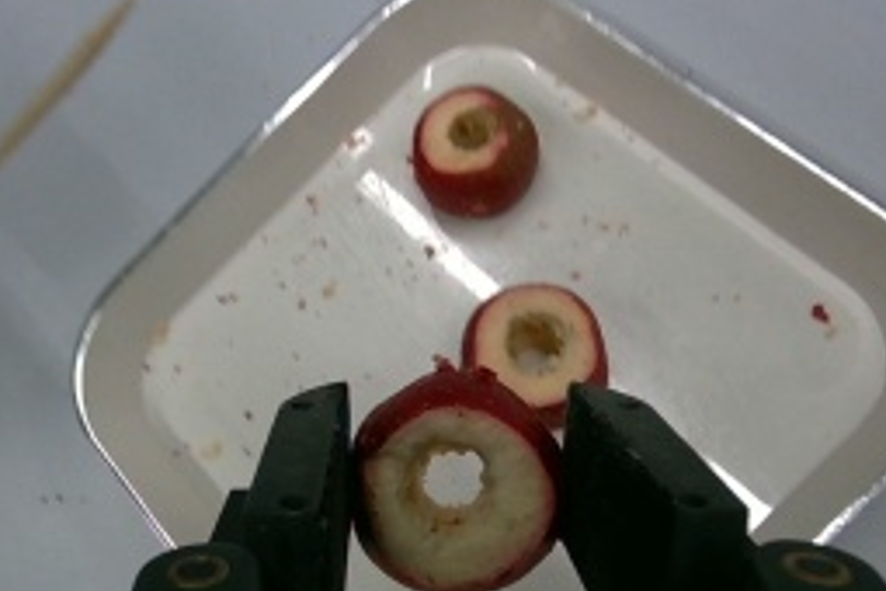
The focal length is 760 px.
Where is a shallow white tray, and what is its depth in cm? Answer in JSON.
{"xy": [773, 297], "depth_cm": 15.9}
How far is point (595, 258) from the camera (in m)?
0.172
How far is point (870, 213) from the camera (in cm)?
14.3
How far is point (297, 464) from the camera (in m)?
0.079
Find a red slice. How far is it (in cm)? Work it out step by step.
Pixel: (456, 547)
Edge pixels: (359, 478), (554, 478)
Apparent size = 554 − 359 = 195 px
Real size ≈ 2.1 cm
Distance = focal length × real size / apparent size = 760 × 2.1 / 195 = 8.2 cm
